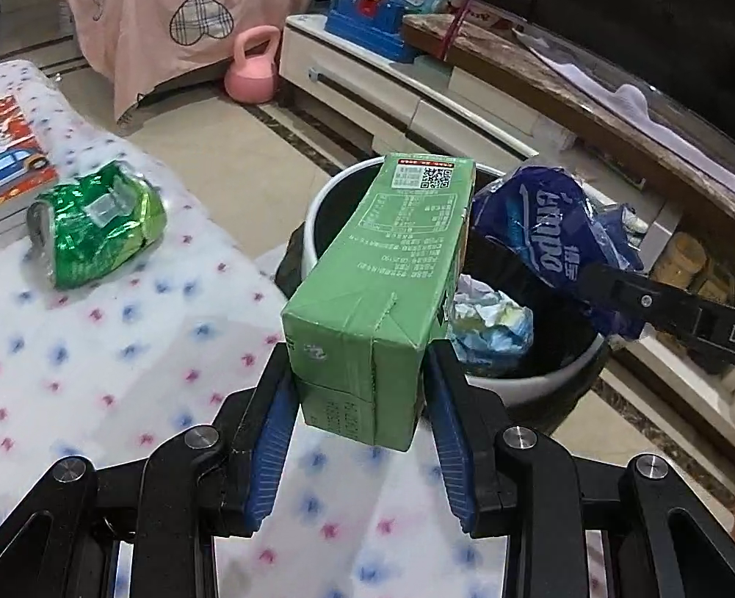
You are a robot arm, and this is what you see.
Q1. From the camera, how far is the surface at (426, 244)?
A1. It's about 4.8 inches away.

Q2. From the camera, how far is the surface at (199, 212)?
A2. It's about 11.4 inches away.

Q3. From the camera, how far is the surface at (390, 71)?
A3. It's about 39.2 inches away.

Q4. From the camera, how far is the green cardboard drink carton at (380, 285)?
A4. It's about 4.3 inches away.

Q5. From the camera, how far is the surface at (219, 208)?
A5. It's about 40.0 inches away.

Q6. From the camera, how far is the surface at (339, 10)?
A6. It's about 42.2 inches away.

